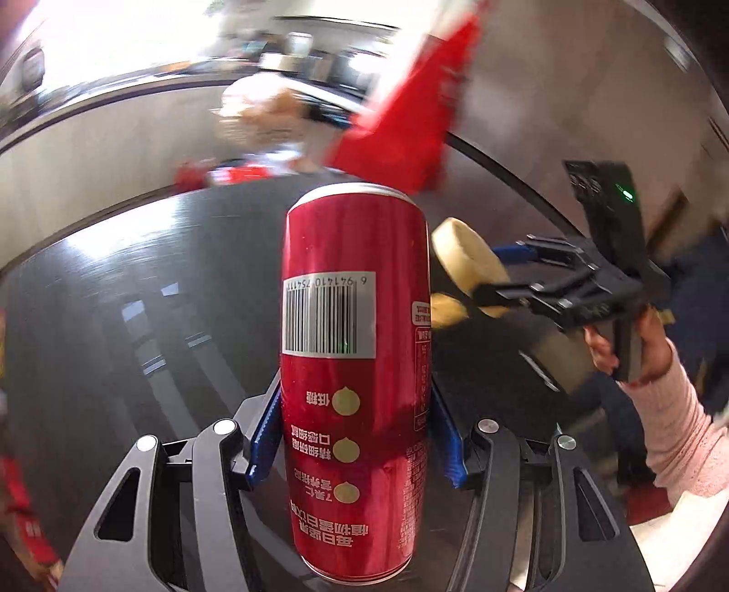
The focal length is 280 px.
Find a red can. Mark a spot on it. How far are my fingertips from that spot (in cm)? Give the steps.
Where the fingertips would meet: at (358, 382), depth ≈ 13.1 cm
Red can: at (355, 336), depth ≈ 8.1 cm
Forward = object depth − fingertip depth = 8.1 − 13.1 = -5.0 cm
Right of the fingertips ≈ -0.1 cm
Down from the fingertips ≈ -2.7 cm
Straight-line distance = √(forward² + right² + down²) = √((-5.0)² + (-0.1)² + (-2.7)²) = 5.7 cm
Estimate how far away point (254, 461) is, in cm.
7.1
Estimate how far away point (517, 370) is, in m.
0.450
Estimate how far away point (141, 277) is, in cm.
31.8
